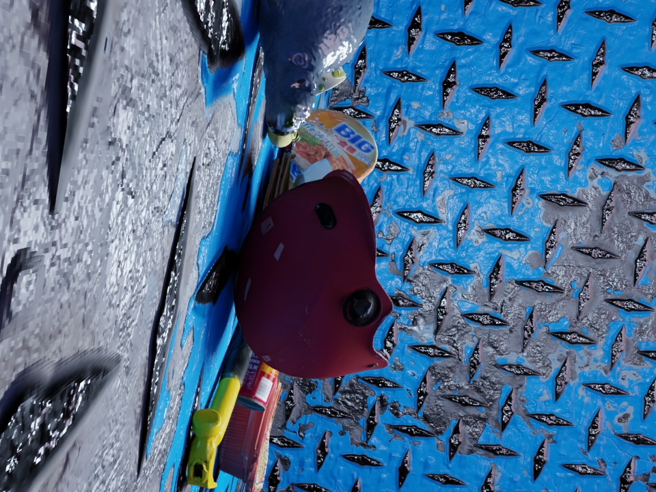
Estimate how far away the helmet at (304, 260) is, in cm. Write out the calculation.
Endpoints: (337, 169), (337, 376)
True span ≈ 23.1 cm
Span in the image = 376 − 169 = 207 px
Focal length ≈ 630 px
Depth = focal length × true span ÷ span in the image = 630 × 23.1 ÷ 207 = 70.3 cm
